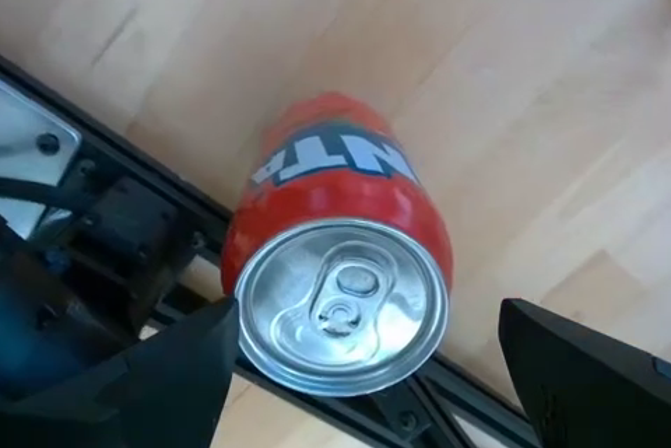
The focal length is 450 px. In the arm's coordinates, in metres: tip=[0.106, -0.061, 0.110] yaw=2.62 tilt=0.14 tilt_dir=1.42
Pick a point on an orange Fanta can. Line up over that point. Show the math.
Orange Fanta can: at (338, 296)
Where the gripper would land: (365, 304)
Gap right in the image ≈ -0.006 m
Gap up in the image ≈ 0.002 m
Image right, in the arm's axes = (cos(yaw), sin(yaw)) = (cos(2.62), sin(2.62)) = (-0.867, 0.498)
Image up, in the arm's axes = (-sin(yaw), cos(yaw)) = (-0.498, -0.867)
Move = gap right × image right + gap up × image up = -0.006 × (-0.867, 0.498) + 0.002 × (-0.498, -0.867) = (0.004, -0.005) m
New position = tip + move = (0.106, -0.061) + (0.004, -0.005) = (0.110, -0.066) m
Length of the move = √(0.004² + (-0.005)²) = 0.006 m
Lined up before the move (within 0.02 m)? 0.006 < 0.02, so yes
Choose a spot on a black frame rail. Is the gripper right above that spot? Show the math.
Black frame rail: at (85, 136)
Where the gripper would land: (365, 304)
Gap right in the image ≈ -0.107 m
Gap up in the image ≈ 0.017 m
Image right, in the arm's axes = (cos(yaw), sin(yaw)) = (cos(2.62), sin(2.62)) = (-0.867, 0.498)
Image up, in the arm's axes = (-sin(yaw), cos(yaw)) = (-0.498, -0.867)
Move = gap right × image right + gap up × image up = -0.107 × (-0.867, 0.498) + 0.017 × (-0.498, -0.867) = (0.084, -0.068) m
New position = tip + move = (0.106, -0.061) + (0.084, -0.068) = (0.190, -0.129) m
Length of the move = √(0.084² + (-0.068)²) = 0.108 m
Lined up (within 0.02 m)? 0.108 ≥ 0.02, so no
